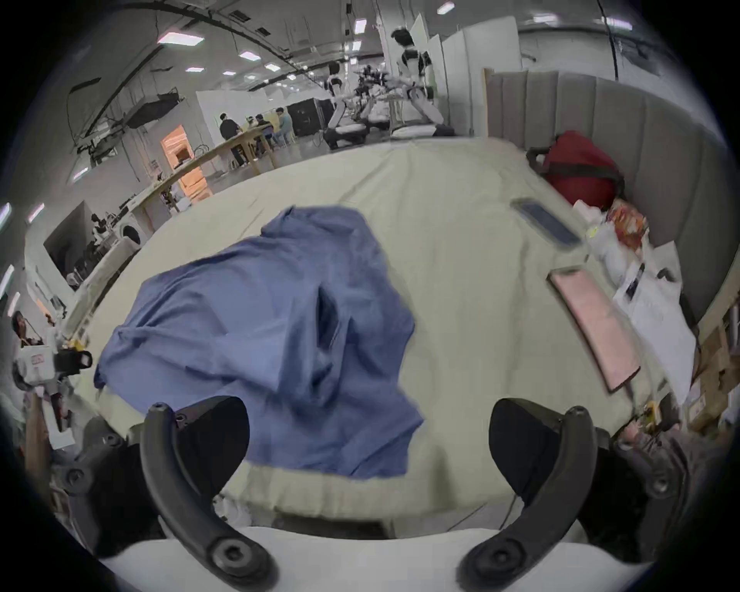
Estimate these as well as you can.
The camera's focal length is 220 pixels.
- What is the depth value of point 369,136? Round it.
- 348cm
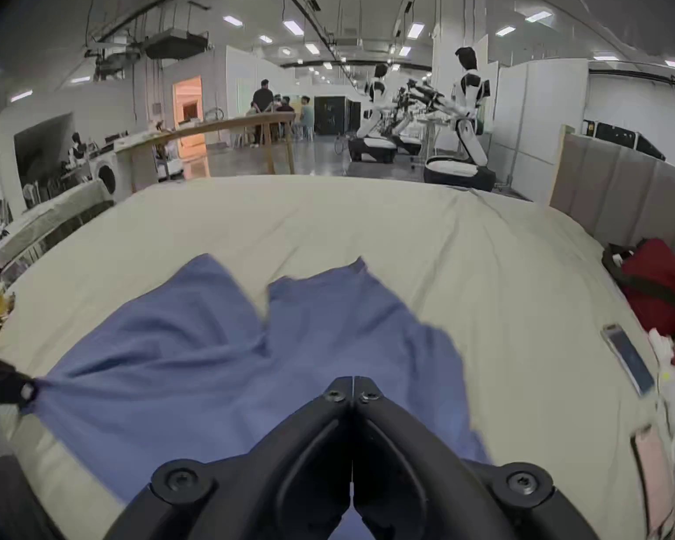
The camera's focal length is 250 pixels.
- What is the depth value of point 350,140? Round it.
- 334cm
